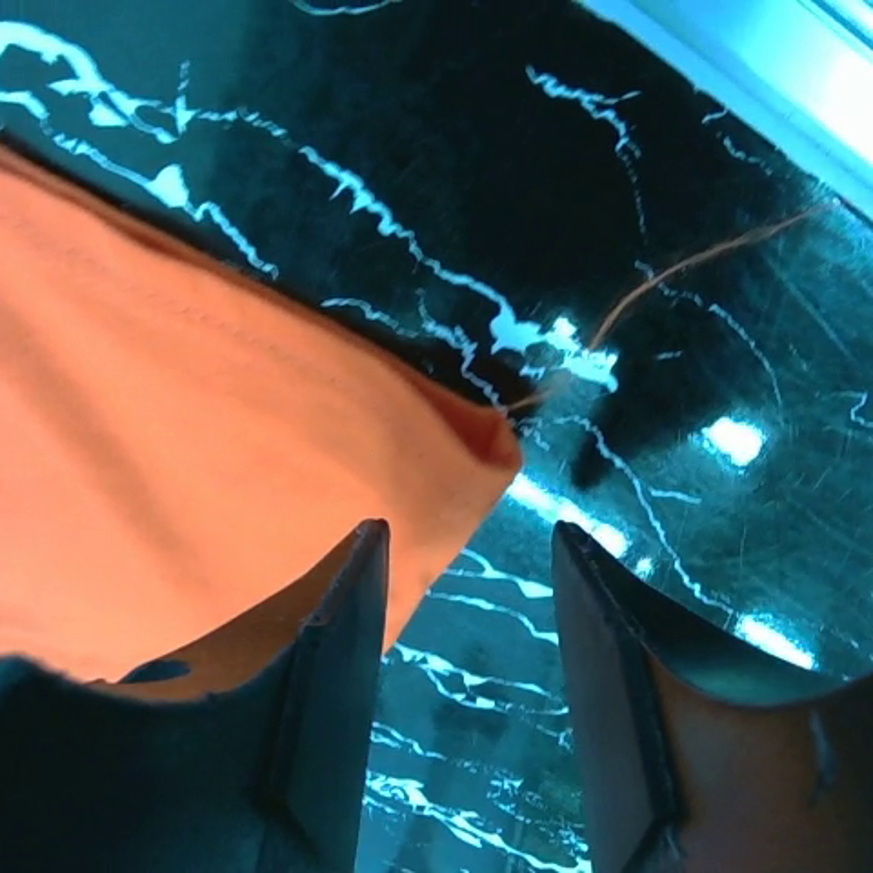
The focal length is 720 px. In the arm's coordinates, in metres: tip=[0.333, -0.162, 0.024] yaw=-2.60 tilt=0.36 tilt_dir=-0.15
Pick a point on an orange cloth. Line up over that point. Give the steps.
Orange cloth: pixel (135, 437)
Where the gripper would land: (485, 495)
Gap right in the picture ≈ -0.091 m
Gap up in the picture ≈ 0.000 m
Picture right, in the arm's axes = (cos(yaw), sin(yaw)) = (cos(-2.60), sin(-2.60)) = (-0.857, -0.516)
Picture up, in the arm's axes = (-sin(yaw), cos(yaw)) = (0.516, -0.857)
Move = gap right × picture right + gap up × picture up = -0.091 × (-0.857, -0.516) + 0.000 × (0.516, -0.857) = (0.078, 0.047) m
New position = tip + move = (0.333, -0.162) + (0.078, 0.047) = (0.411, -0.115) m
Length of the move = √(0.078² + 0.047²) = 0.091 m
Lined up before moving (within 0.02 m)? 0.091 ≥ 0.02, so no
